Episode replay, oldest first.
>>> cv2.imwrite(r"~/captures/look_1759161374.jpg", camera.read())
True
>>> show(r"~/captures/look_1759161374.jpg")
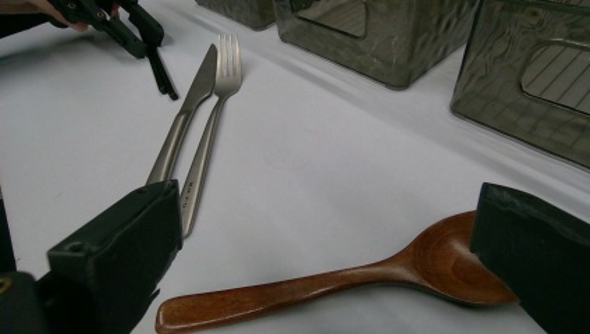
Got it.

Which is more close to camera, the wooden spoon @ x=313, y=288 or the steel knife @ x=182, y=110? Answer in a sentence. Looking at the wooden spoon @ x=313, y=288 and the steel knife @ x=182, y=110, what sits nearer the lens is the wooden spoon.
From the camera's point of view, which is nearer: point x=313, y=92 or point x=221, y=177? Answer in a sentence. Of point x=221, y=177 and point x=313, y=92, the one nearer the lens is point x=221, y=177.
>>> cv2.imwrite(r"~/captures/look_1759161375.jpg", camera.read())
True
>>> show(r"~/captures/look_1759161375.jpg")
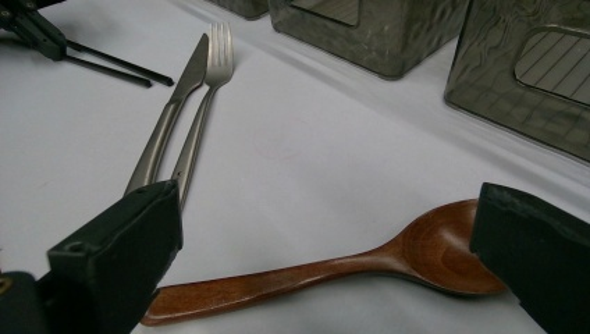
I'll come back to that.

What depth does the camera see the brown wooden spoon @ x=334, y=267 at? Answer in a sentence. The brown wooden spoon @ x=334, y=267 is at a depth of 5.3 inches.
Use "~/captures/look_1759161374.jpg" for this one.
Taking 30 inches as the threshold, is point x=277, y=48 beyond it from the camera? No
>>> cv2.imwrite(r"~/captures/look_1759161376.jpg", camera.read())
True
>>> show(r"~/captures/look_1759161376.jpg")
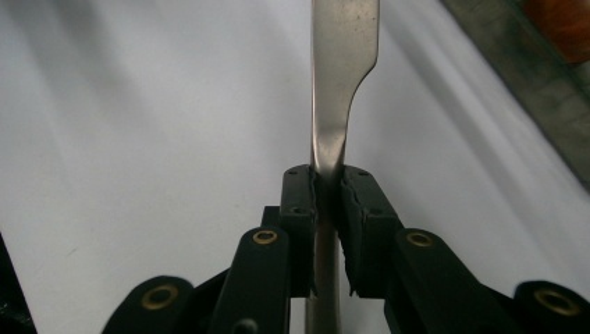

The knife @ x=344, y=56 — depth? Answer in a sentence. The distance between the lens and the knife @ x=344, y=56 is 3.3 inches.
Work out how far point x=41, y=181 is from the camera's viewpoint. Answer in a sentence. Along the camera's viewing axis, point x=41, y=181 is 6.1 inches out.
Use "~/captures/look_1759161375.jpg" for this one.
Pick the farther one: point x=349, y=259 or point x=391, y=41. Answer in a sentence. Of point x=349, y=259 and point x=391, y=41, the camera is farther from point x=391, y=41.
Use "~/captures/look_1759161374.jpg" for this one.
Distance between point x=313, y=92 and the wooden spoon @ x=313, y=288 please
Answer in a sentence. Taking depth into account, point x=313, y=92 and the wooden spoon @ x=313, y=288 are 6.1 inches apart.
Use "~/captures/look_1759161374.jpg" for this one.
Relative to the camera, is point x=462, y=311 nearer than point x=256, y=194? Yes
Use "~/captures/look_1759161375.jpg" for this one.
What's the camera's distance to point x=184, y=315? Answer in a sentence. The photo places point x=184, y=315 at a depth of 5.2 inches.
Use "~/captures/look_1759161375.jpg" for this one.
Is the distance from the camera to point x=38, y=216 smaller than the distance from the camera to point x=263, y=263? No
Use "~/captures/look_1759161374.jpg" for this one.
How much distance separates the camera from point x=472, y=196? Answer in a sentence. The depth at point x=472, y=196 is 6.3 inches.
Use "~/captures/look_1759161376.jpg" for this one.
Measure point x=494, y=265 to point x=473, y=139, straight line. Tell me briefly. Straight-line distance, point x=494, y=265 to point x=473, y=139: 2.2 inches.
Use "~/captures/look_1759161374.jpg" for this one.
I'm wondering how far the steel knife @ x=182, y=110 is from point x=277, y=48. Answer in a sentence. A straight line from point x=277, y=48 to the steel knife @ x=182, y=110 would be 4.4 inches long.
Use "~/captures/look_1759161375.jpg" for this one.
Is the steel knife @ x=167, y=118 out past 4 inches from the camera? Yes
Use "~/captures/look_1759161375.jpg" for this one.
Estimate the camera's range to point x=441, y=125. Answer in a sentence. The estimated depth of point x=441, y=125 from the camera is 7.4 inches.
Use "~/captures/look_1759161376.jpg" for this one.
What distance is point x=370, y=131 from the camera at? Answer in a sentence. By my estimate, point x=370, y=131 is 5.7 inches from the camera.
